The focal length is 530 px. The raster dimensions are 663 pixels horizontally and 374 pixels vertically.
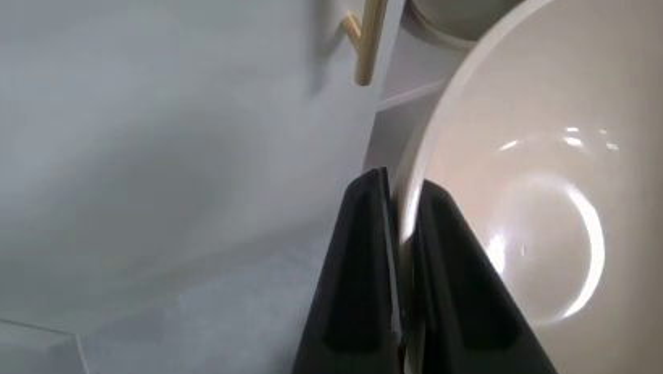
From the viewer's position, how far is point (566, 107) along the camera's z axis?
160mm

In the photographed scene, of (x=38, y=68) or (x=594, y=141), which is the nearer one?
(x=594, y=141)

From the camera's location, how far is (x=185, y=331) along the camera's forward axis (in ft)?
2.77

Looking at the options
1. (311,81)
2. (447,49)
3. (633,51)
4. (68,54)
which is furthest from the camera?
(447,49)

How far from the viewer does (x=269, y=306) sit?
87.7 cm

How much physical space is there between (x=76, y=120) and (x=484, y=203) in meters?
0.24

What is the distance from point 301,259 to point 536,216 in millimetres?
746

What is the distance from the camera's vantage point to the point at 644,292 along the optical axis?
0.17 metres

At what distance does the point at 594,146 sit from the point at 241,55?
207 mm

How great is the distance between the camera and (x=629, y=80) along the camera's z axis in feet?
0.50

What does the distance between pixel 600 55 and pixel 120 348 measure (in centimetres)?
83.8

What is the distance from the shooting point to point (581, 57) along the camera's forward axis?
14.6 centimetres

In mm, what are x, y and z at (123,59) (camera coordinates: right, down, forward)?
(-104, -64, 275)

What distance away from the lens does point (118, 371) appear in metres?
0.82

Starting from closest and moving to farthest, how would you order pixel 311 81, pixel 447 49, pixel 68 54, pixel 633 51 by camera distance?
pixel 633 51 < pixel 68 54 < pixel 311 81 < pixel 447 49

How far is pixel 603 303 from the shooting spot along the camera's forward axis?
6.76 inches

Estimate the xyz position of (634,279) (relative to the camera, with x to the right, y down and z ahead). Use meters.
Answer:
(0.102, 0.031, 0.171)

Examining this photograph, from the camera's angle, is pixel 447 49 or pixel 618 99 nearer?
pixel 618 99

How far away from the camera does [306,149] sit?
1.583ft

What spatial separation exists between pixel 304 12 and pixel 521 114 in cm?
17.7

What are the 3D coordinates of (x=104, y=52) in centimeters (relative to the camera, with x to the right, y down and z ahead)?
(-11.0, -6.5, 26.6)

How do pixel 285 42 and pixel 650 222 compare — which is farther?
pixel 285 42

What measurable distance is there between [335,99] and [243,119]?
3.05 inches
